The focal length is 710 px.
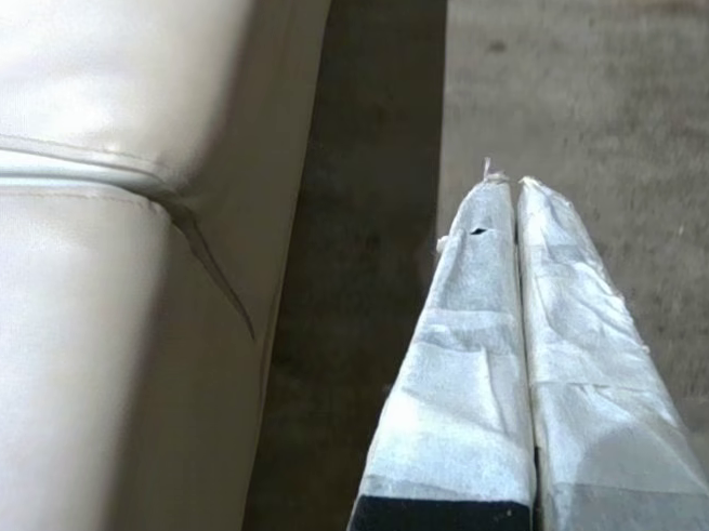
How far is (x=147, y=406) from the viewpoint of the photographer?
32.0 cm

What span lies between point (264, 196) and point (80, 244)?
0.183 metres

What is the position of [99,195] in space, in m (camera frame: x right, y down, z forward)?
(-0.117, -0.033, 0.343)

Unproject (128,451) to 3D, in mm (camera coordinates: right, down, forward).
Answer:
(-91, 76, 304)

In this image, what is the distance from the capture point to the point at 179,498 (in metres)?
0.373

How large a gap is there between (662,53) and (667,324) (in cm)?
38.3

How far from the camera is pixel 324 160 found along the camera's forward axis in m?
0.841

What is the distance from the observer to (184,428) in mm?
376

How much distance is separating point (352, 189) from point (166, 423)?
511mm

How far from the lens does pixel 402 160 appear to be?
0.834 meters

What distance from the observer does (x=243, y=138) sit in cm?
41.3

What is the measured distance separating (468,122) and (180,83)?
1.754 feet

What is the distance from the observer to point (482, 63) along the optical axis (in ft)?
2.910

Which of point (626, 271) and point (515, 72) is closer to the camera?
point (626, 271)

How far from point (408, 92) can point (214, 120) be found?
53.9 centimetres

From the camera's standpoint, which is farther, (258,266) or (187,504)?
(258,266)

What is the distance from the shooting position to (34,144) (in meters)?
0.354

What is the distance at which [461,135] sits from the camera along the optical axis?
84.2cm

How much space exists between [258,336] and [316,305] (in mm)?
221

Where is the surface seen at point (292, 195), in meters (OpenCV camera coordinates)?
(-0.050, -0.059, 0.606)

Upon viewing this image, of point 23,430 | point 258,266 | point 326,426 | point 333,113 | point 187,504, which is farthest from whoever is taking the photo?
point 333,113

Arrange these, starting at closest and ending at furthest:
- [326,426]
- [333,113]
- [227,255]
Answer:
[227,255]
[326,426]
[333,113]

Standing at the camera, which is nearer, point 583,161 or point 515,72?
point 583,161
